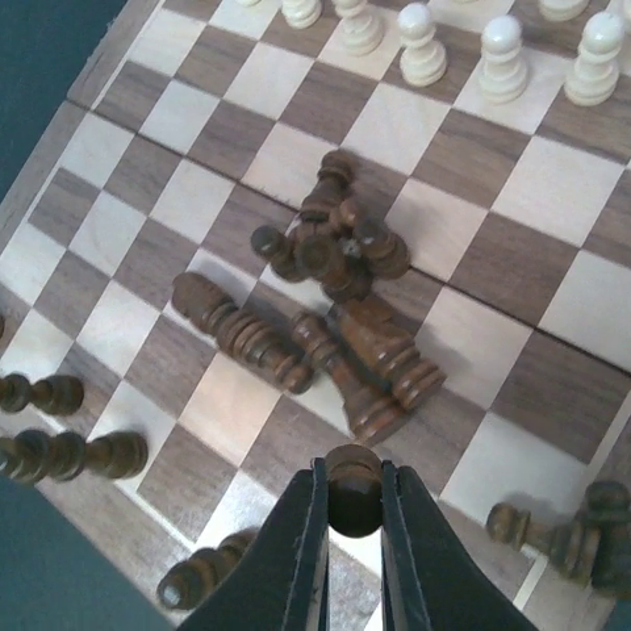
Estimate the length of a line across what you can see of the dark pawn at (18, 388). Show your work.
Physical span: about 1.2 cm
Edge pixels: (18, 411), (19, 375)
Span in the image = sqrt((19 - 18)^2 + (411 - 375)^2) = 36 px
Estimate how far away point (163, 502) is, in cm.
18.2
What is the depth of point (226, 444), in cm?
17.9
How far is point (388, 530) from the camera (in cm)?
7.0
